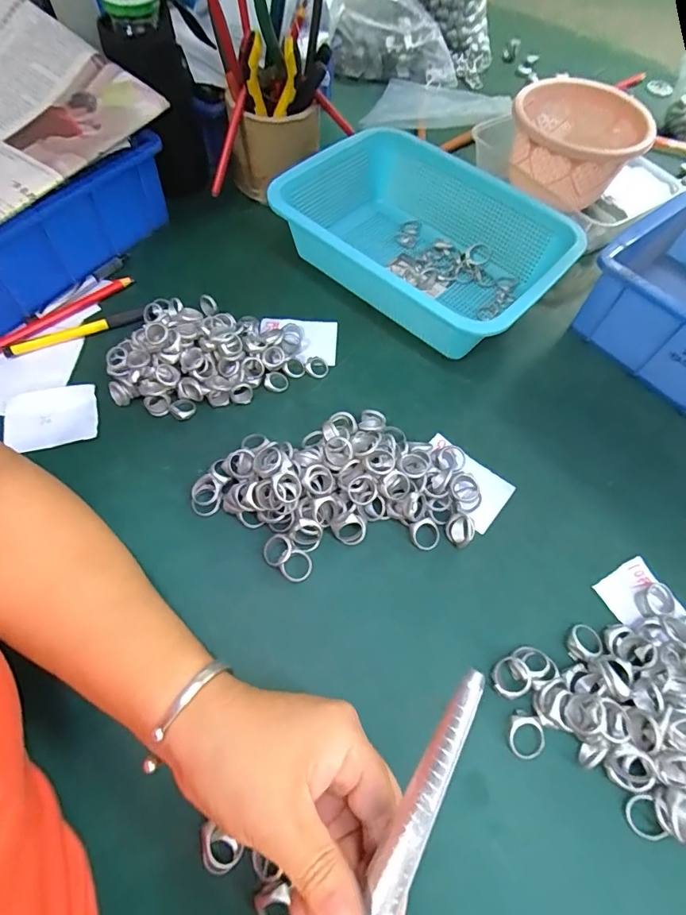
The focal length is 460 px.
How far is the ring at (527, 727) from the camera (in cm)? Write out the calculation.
Edges: (525, 713), (525, 760)
True span ≈ 3.0 cm
Span in the image = 760 - 713 = 47 px
Distance = focal length × true span / span in the image = 460 × 3.0 / 47 = 29.4 cm
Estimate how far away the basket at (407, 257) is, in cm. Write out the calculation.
Edges: (306, 159), (529, 309)
True span ≈ 27.4 cm
Span in the image = √((529 - 306)² + (309 - 159)²) = 269 px
Distance = focal length × true span / span in the image = 460 × 27.4 / 269 = 46.9 cm
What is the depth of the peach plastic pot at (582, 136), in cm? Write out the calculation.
Edges: (511, 145), (653, 144)
True span ≈ 16.1 cm
Span in the image = √((653 - 511)² + (145 - 144)²) = 142 px
Distance = focal length × true span / span in the image = 460 × 16.1 / 142 = 52.2 cm
